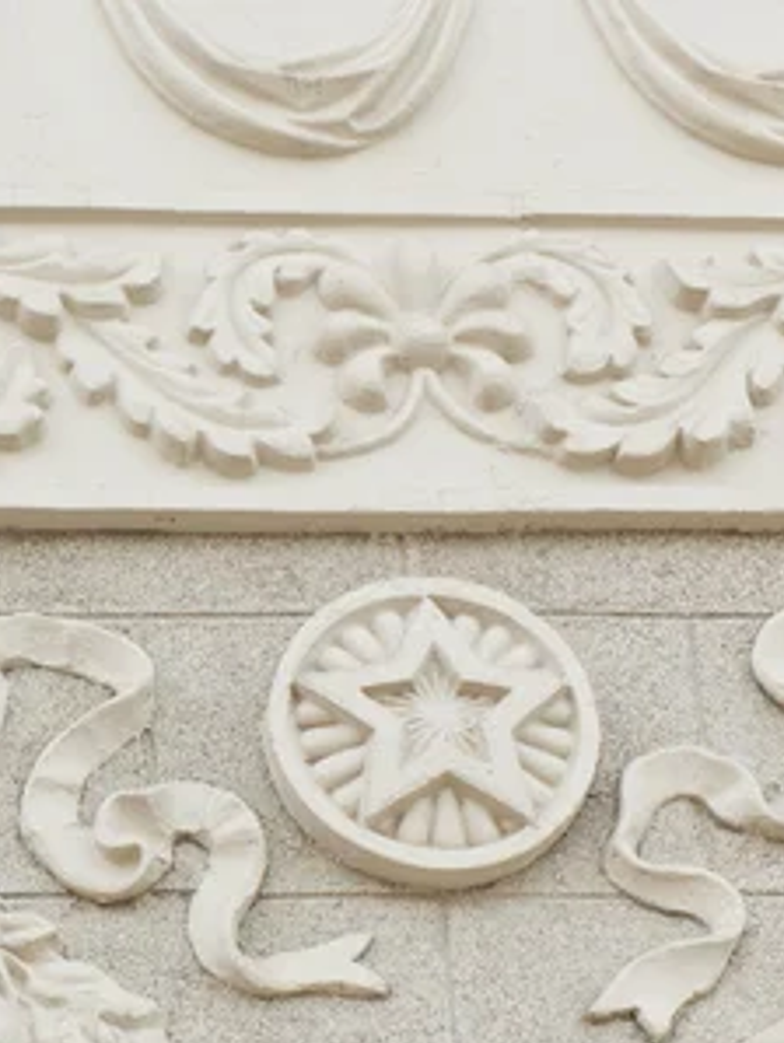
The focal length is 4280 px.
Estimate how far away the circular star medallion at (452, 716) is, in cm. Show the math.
Opposite edges: (262, 733), (602, 733)
Actual size ≈ 29.7 cm
Apparent size = 602 - 262 = 340 px
Depth = focal length · actual size / apparent size = 4280 · 29.7 / 340 = 373.9 cm
